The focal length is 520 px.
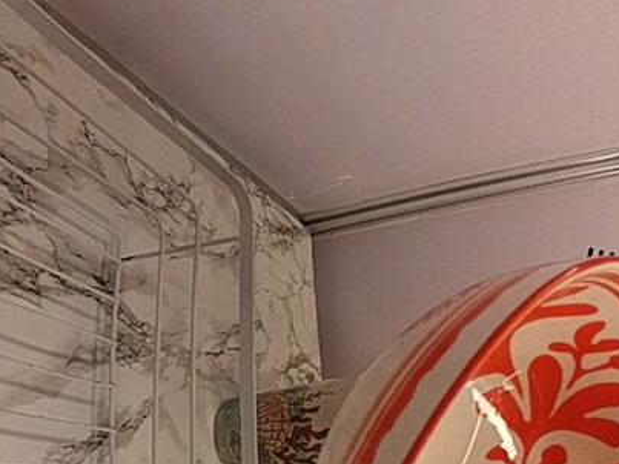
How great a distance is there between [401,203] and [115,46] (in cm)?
48.4

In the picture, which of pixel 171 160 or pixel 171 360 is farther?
pixel 171 160

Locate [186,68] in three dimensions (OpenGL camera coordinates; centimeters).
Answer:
(-11.6, 15.7, -47.0)

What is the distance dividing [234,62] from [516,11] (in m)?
0.269

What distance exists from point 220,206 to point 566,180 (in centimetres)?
50.2

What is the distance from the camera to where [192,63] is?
464 millimetres

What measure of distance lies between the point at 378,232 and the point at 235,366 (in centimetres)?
37.2

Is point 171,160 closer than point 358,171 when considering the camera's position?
Yes

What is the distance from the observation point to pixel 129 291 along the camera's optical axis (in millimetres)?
385

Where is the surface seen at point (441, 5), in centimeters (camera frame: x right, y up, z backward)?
(11.5, 20.2, -42.2)

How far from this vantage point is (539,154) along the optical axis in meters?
0.678

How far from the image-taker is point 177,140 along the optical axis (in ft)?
1.631

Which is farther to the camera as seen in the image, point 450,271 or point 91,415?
point 450,271

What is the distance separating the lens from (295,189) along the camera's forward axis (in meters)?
0.727

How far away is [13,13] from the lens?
0.313m

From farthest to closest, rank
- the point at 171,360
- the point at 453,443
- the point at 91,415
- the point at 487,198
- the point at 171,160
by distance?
the point at 487,198 → the point at 171,160 → the point at 171,360 → the point at 91,415 → the point at 453,443

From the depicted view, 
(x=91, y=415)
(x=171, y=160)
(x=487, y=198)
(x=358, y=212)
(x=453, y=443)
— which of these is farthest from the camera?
(x=358, y=212)

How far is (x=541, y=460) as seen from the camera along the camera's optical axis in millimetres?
130

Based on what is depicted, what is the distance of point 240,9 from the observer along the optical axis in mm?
412

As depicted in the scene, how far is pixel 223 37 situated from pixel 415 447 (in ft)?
1.432

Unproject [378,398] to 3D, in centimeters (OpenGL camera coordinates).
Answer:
(1.1, -2.6, -7.6)

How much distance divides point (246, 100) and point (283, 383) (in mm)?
325

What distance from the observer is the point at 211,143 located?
22.29 inches
